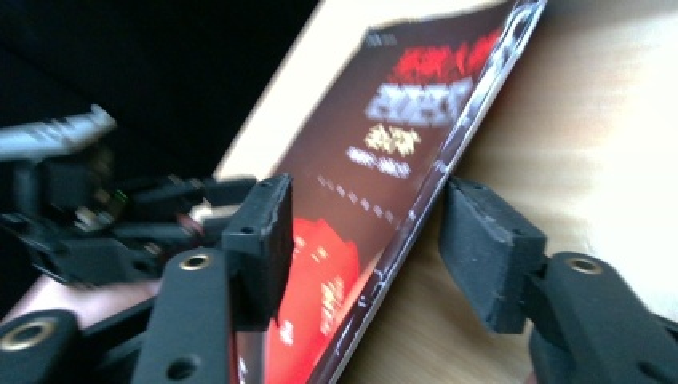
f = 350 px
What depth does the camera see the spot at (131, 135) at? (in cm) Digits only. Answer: 95.8
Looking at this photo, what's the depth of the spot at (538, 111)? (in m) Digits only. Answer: 0.135
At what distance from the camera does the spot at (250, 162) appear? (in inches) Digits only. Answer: 13.1
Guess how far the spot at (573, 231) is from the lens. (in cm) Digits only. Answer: 10.6
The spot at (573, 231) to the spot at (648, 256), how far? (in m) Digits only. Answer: 0.019
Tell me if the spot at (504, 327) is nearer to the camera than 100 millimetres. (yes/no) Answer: yes
